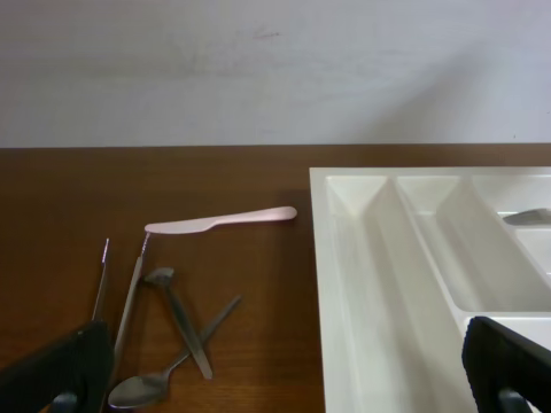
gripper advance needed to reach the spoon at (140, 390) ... 0.105 metres
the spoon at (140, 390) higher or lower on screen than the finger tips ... lower
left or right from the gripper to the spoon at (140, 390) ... left
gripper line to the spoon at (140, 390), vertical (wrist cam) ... down 0.157 metres
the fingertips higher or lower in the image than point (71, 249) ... lower
